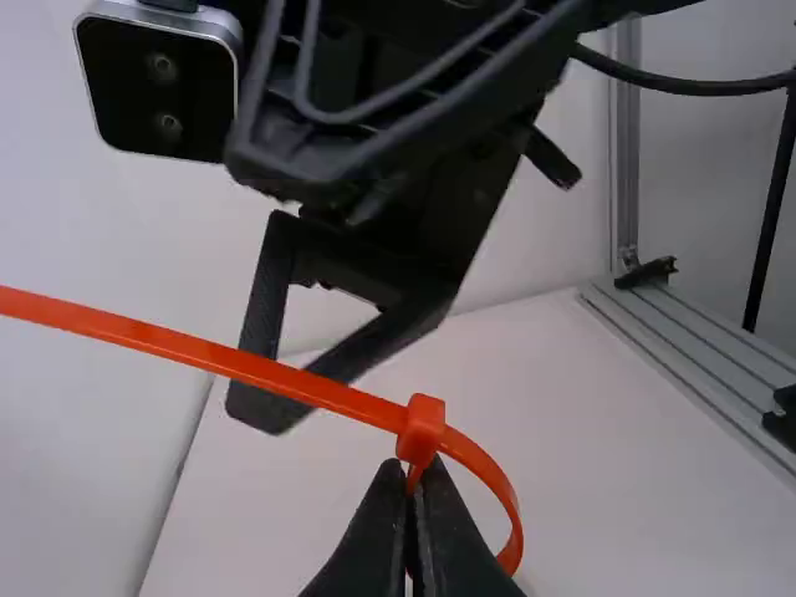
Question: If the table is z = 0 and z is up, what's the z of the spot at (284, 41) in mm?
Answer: Its height is 440 mm.

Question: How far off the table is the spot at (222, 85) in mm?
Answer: It's 438 mm up.

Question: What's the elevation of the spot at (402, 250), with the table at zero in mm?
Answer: It's 378 mm up.

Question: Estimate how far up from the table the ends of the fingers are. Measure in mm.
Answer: The tips are 360 mm up.

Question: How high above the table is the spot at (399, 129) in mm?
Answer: Its height is 423 mm.

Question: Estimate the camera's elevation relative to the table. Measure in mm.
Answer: The camera is at 432 mm.

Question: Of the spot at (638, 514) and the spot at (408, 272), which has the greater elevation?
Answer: The spot at (408, 272) is higher.

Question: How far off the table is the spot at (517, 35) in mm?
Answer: It's 433 mm up.

